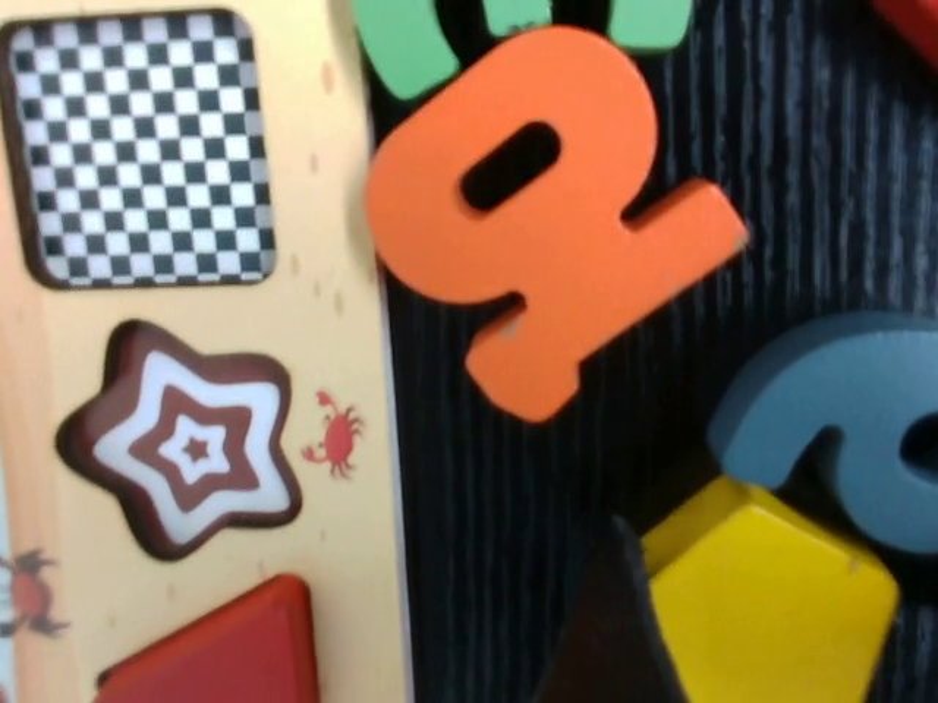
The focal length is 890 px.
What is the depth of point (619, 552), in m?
0.10
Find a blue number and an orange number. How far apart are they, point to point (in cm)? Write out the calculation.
Blue number: at (836, 423), depth ≈ 10.9 cm
Orange number: at (550, 218), depth ≈ 10.8 cm
Gap across the image ≈ 4.3 cm
Depth gap = 10.9 - 10.8 = 0.1 cm
Distance = √(gap across the image² + depth gap²) = √(4.3² + 0.1²) = 4.3 cm
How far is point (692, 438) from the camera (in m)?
0.12
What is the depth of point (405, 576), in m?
0.13
